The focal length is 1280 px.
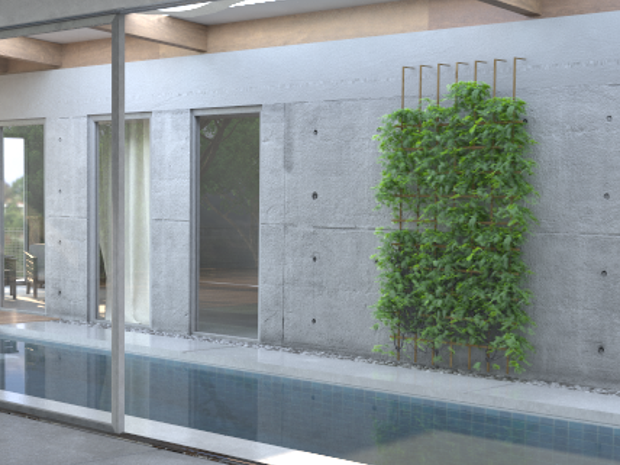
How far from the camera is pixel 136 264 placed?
48.6ft

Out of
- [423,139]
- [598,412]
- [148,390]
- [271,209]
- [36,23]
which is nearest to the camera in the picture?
[36,23]

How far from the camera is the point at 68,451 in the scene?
7779mm

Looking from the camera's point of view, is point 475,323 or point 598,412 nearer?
point 598,412

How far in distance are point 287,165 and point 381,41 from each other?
5.48ft

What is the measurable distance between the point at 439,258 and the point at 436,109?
1.32m

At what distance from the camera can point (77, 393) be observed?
8647 millimetres

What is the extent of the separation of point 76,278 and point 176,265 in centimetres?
558

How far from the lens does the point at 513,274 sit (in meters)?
10.9

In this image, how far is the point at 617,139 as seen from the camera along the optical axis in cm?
1048

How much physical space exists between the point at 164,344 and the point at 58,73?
5.07m

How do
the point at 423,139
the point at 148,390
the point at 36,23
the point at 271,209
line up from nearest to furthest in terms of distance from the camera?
1. the point at 36,23
2. the point at 148,390
3. the point at 423,139
4. the point at 271,209

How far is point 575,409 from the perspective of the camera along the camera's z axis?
31.6 ft

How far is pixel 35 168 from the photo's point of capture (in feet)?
29.3

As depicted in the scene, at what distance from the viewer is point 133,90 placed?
1467 centimetres

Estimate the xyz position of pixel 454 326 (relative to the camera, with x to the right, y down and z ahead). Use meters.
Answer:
(1.27, 0.83, 11.35)

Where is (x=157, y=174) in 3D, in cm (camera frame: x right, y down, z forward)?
(-172, -65, 1441)

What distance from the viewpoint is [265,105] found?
520 inches

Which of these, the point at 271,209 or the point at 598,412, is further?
the point at 271,209

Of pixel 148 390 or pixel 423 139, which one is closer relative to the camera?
pixel 148 390

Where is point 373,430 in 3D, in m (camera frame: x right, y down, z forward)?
(0.44, 1.39, 8.96)

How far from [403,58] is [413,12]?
1.45 feet

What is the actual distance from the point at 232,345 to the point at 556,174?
406 cm
